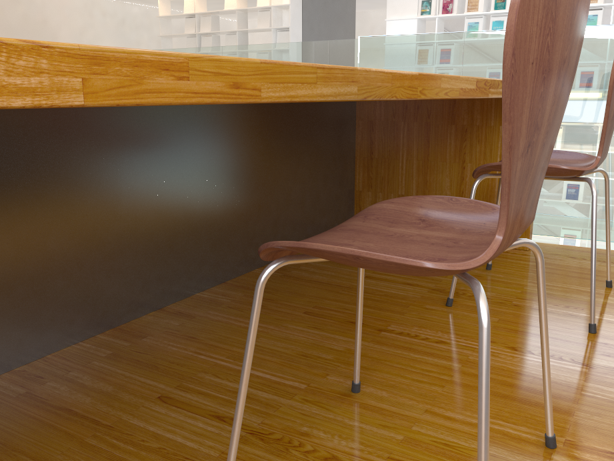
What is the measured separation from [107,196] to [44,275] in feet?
0.78

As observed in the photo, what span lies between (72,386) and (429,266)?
34.1 inches

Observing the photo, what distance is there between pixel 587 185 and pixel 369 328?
3.94 ft

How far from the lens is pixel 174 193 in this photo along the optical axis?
1.60 m

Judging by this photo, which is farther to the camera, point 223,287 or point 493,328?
point 223,287

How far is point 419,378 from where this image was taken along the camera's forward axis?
1210mm

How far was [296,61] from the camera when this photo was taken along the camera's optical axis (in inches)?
321

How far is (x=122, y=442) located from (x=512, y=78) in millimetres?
833

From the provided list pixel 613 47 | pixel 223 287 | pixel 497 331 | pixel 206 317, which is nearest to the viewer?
pixel 497 331

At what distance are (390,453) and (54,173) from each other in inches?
35.4

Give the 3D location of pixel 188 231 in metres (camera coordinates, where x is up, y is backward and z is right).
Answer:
(0.00, -1.67, -0.33)

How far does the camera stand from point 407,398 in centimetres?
113

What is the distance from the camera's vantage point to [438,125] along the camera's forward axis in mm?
2280

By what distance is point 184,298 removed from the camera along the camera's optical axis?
1.69m

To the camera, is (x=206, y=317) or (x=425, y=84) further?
(x=206, y=317)

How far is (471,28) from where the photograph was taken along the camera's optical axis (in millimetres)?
7901

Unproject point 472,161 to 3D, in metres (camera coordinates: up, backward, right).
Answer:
(0.26, -2.24, 0.63)

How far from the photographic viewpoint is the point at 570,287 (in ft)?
5.84

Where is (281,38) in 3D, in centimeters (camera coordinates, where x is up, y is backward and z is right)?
(310, -956, -41)

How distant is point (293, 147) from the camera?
2081 mm

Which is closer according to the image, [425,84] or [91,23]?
[425,84]

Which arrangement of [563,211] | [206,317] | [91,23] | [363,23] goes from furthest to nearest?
[363,23] > [91,23] > [563,211] > [206,317]

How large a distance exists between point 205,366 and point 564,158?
119 centimetres
